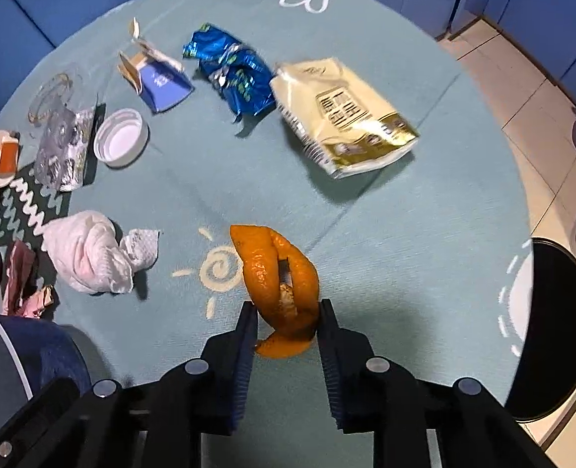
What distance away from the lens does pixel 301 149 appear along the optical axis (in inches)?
6.33

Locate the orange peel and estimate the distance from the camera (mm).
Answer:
(279, 277), 115 mm

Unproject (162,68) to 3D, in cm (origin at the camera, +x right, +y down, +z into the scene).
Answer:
(-9.2, -12.1, 18.6)

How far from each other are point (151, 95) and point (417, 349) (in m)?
0.223

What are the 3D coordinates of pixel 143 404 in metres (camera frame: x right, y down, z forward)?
(-0.039, 0.046, 0.066)

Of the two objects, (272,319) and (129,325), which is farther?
(129,325)

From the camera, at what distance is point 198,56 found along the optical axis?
0.160m

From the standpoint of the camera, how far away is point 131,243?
14.9 cm

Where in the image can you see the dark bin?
(550, 332)

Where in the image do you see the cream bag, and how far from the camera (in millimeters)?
(341,118), 141 millimeters

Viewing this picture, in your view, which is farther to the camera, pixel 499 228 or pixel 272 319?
pixel 499 228

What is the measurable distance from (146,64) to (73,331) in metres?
0.197

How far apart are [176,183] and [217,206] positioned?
0.100 feet

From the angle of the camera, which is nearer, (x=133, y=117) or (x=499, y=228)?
(x=499, y=228)

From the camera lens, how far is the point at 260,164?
16.1 cm

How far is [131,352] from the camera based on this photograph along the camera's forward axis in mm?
142

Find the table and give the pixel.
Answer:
[386, 242]

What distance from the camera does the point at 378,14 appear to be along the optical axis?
0.621ft

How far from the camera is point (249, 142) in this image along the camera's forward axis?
0.542ft

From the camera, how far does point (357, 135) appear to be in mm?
138

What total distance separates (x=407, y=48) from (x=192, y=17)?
0.180 metres
